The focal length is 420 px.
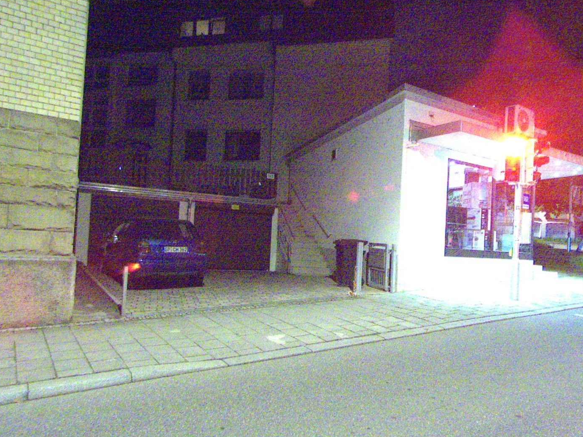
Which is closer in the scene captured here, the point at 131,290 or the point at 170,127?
the point at 131,290

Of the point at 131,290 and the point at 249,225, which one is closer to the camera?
the point at 131,290

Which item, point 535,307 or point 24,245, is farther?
point 535,307

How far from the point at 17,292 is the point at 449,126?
790 centimetres

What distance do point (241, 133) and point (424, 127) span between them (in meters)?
11.1

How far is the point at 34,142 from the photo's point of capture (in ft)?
17.0

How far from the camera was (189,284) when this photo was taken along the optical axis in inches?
337

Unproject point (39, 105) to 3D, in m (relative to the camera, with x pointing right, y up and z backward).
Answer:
(-3.28, 1.41, -5.19)

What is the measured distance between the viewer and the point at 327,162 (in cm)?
1288

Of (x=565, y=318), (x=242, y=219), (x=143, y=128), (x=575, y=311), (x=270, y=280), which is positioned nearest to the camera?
(x=565, y=318)

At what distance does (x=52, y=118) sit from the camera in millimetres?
5316

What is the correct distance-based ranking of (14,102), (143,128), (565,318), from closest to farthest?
1. (14,102)
2. (565,318)
3. (143,128)

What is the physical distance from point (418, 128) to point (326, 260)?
4953 mm

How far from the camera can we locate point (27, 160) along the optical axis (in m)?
5.11

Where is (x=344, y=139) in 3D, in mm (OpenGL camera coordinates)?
(1469, 2126, -11826)

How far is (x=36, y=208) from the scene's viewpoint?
17.0 feet

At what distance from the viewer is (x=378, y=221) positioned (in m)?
9.80

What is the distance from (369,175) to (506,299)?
3933 millimetres

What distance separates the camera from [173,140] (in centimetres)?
1896

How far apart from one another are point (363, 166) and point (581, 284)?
6.11 meters

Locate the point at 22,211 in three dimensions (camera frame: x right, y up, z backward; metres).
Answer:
(-3.45, 0.08, -5.10)

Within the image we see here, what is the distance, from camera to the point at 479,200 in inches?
445

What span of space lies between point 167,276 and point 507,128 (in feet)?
29.6
